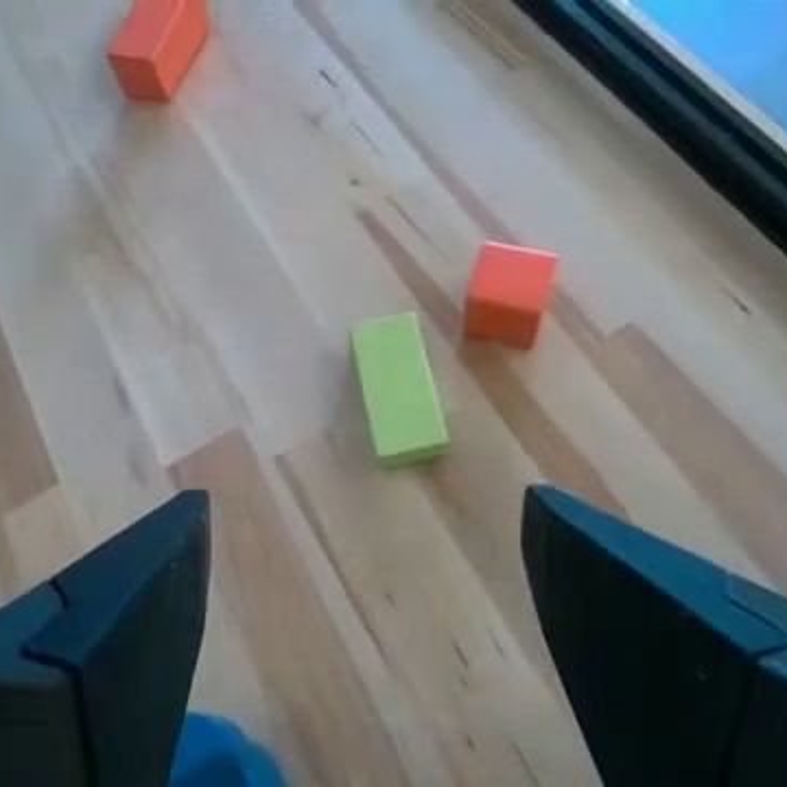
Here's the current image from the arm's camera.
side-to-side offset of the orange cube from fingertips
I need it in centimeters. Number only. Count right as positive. +7.0
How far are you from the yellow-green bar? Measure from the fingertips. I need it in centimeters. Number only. 18.5
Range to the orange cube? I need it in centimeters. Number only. 28.3
